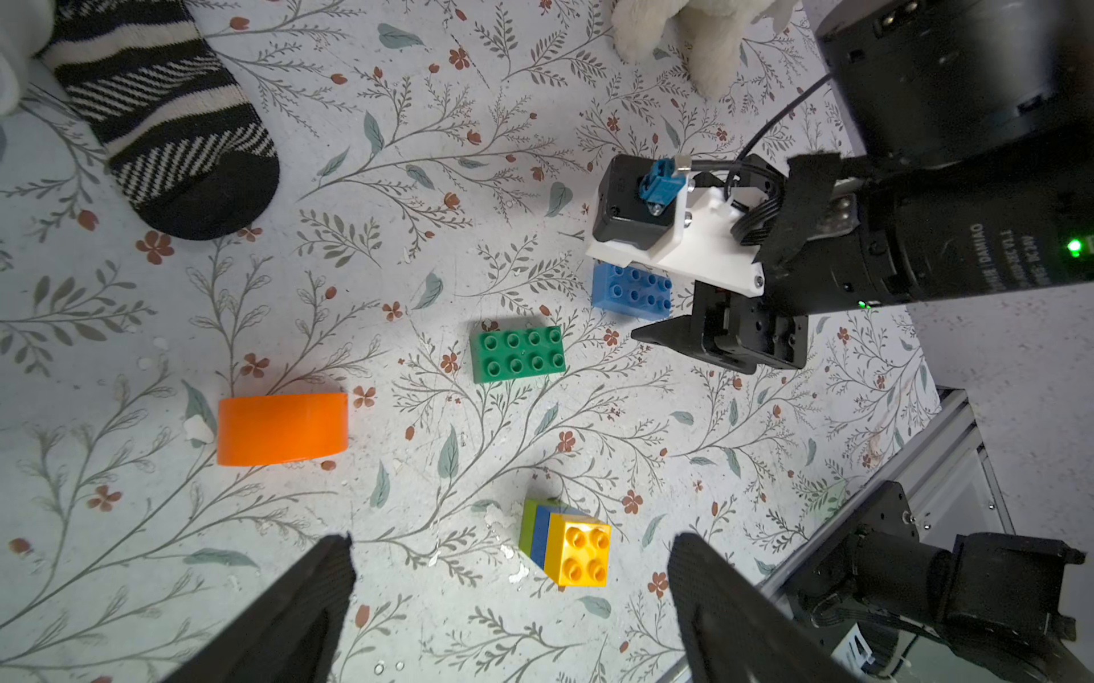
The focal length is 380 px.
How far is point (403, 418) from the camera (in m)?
0.245
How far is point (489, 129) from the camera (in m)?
0.293
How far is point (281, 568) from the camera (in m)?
0.213
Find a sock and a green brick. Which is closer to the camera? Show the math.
Sock: at (165, 107), depth ≈ 20.9 cm
Green brick: at (510, 354), depth ≈ 25.8 cm
Comparison: 20.9 < 25.8
Closer: sock
